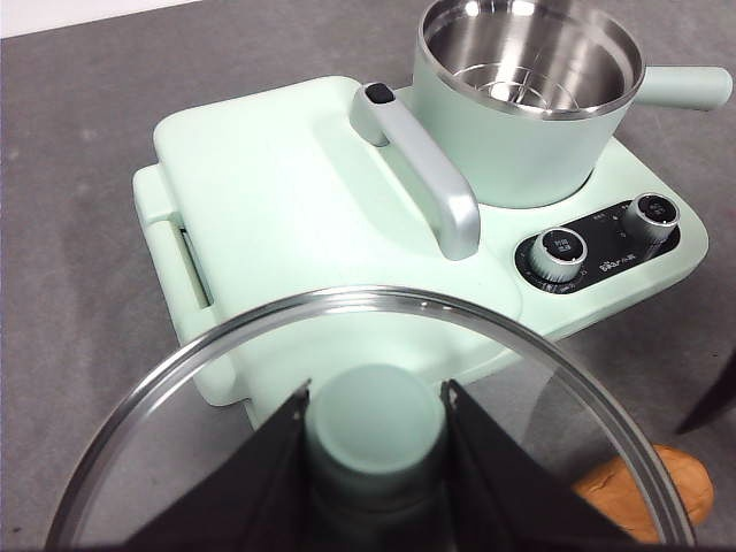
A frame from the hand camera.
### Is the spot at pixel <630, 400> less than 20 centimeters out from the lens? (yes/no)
No

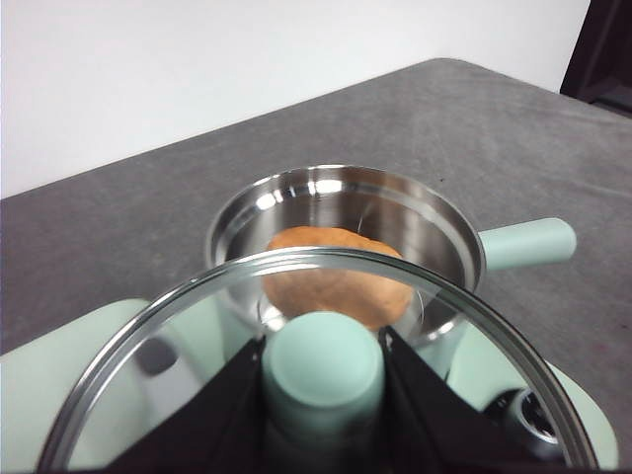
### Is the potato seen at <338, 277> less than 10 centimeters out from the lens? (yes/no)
No

